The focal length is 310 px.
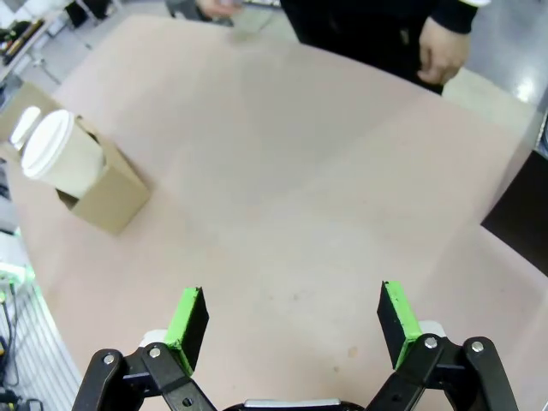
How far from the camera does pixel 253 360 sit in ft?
0.962

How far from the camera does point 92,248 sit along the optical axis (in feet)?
1.371

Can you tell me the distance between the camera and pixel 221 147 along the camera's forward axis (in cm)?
41.1

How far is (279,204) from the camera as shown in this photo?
352 millimetres

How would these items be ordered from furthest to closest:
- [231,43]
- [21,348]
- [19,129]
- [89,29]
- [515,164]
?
[89,29]
[21,348]
[231,43]
[19,129]
[515,164]

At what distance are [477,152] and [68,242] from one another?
0.604 metres

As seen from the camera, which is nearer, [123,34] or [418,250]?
[418,250]

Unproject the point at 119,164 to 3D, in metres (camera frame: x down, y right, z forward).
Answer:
(-0.065, -0.208, 0.382)

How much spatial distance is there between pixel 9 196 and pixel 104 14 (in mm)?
2787

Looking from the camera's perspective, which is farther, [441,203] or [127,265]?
[127,265]

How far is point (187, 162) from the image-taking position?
420 mm

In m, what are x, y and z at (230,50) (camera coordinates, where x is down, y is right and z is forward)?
(-0.287, -0.076, 0.496)

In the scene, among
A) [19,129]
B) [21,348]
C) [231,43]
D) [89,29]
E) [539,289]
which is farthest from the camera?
[89,29]

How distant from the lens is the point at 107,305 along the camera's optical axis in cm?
37.1

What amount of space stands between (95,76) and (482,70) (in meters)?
1.770

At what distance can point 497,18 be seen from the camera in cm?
141.2

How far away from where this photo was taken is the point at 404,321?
0.103m

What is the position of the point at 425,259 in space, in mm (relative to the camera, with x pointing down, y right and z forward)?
(45, 150, 282)

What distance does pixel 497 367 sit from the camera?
0.228ft

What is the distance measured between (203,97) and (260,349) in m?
0.377

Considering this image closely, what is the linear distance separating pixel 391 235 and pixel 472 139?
0.159 meters

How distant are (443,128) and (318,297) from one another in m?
0.245

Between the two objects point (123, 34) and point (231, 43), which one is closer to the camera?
point (231, 43)
